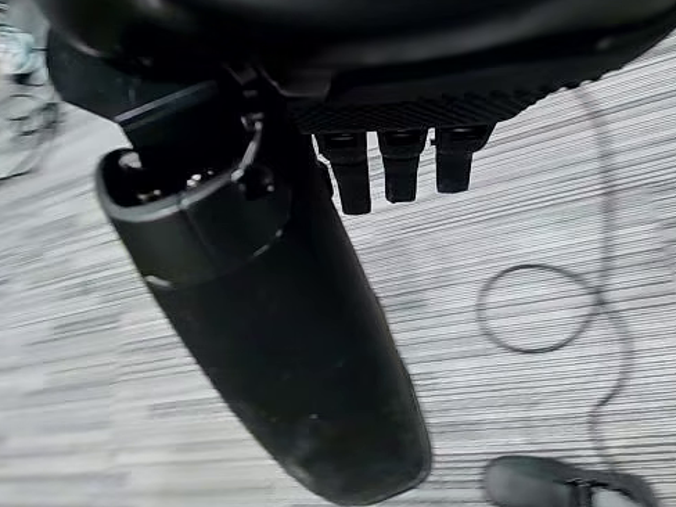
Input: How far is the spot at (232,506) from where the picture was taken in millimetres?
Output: About 734 mm.
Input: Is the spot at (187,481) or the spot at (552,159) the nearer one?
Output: The spot at (552,159).
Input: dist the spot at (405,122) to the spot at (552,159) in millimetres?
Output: About 668 mm.
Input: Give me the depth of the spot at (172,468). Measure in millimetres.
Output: About 802 mm.
